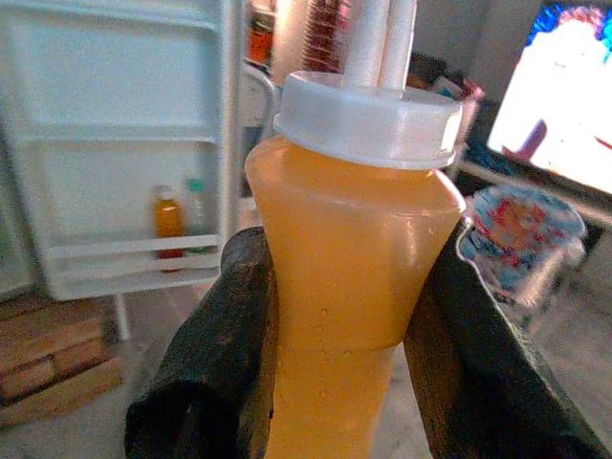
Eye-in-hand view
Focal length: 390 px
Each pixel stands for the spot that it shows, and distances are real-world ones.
The estimated distance from point (366, 125) to point (362, 98) is 0.4 centimetres.
Seen from the camera, point (366, 125) lies at a depth of 6.2 centimetres.
Point (139, 367) is at a depth of 101.1 centimetres.
Comparing how far point (362, 98) and point (197, 88) are from the camera, the farther is point (197, 88).
The camera depth at point (10, 366) is 81.3 centimetres.
The segment joining point (134, 264) and point (139, 367) has a length of 36.2 centimetres.
Measured from the camera, the closer of point (340, 344) and point (134, 264) is point (340, 344).
